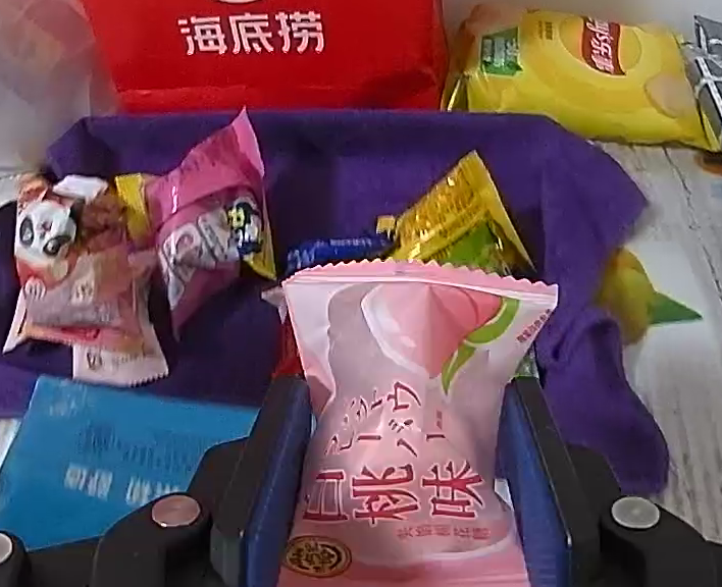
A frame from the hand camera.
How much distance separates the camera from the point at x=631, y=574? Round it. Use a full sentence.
The point at x=631, y=574 is at a depth of 7 centimetres.
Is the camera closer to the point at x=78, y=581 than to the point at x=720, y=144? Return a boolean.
True
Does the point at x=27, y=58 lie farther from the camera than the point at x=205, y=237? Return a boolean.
True
